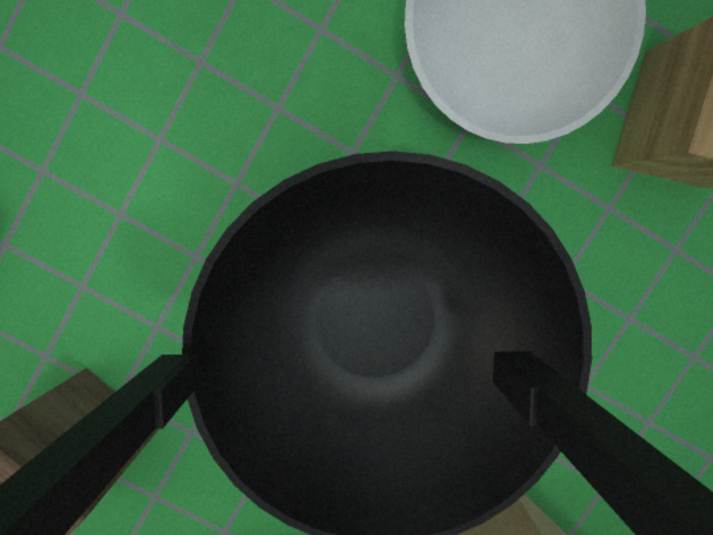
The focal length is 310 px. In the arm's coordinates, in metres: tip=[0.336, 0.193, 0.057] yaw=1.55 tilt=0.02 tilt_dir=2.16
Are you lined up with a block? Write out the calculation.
Block: at (700, 106)
Going straight down, the gripper lands at: (343, 320)
Error right in the picture ≈ 0.131 m
Error up in the picture ≈ 0.088 m
Picture right, in the arm's axes = (cos(yaw), sin(yaw)) = (cos(1.55), sin(1.55)) = (0.021, 1.000)
Picture up, in the arm's axes = (-sin(yaw), cos(yaw)) = (-1.000, 0.021)
Move = error right × picture right + error up × picture up = 0.131 × (0.021, 1.000) + 0.088 × (-1.000, 0.021) = (-0.085, 0.133) m
Target = tip + move = (0.336, 0.193) + (-0.085, 0.133) = (0.251, 0.326) m
Distance to move = √((-0.085)² + 0.133²) = 0.158 m
Lined up (within 0.02 m)? 0.158 ≥ 0.02, so no
